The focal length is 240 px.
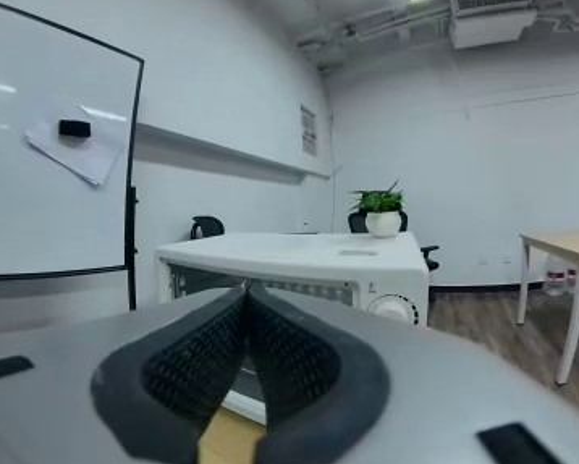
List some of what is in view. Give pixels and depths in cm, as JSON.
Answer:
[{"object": "oven", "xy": [301, 264], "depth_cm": 30.1}]

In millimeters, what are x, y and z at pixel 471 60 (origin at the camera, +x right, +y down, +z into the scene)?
(2281, -1841, 2145)

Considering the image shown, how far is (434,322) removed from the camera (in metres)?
2.20

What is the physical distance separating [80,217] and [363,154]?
2.99m

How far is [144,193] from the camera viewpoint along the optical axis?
3.714 ft

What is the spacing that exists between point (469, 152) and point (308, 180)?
1891 mm

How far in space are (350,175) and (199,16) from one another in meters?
2.49

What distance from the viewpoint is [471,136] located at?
2.36 metres

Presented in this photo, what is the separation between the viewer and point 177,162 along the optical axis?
1.29 metres

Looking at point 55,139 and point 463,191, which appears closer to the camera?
point 55,139

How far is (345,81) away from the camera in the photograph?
2.90 metres

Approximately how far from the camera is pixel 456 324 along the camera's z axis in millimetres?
2089

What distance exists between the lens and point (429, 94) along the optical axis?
2.47 m

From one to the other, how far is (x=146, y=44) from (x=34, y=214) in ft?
3.17

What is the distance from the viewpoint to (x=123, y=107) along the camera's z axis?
0.71 meters

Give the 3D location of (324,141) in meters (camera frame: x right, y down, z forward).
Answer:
(0.462, -1.116, 2.932)

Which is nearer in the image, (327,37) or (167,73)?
(167,73)

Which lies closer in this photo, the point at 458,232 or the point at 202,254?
the point at 202,254
